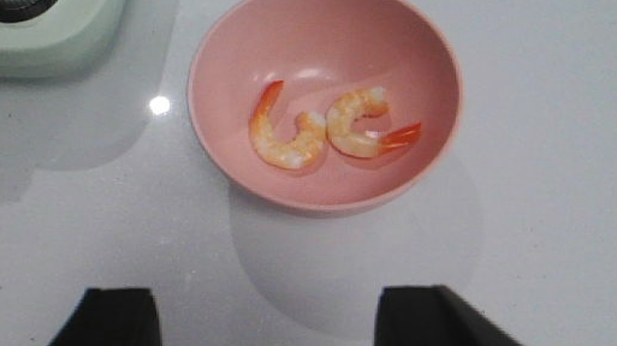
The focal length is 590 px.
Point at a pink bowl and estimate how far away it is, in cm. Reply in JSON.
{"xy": [327, 36], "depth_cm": 34.1}
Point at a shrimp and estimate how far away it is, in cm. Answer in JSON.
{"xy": [298, 153], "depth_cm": 33.0}
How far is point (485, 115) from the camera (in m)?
0.35
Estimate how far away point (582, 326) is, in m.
0.30
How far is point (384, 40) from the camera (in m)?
0.33
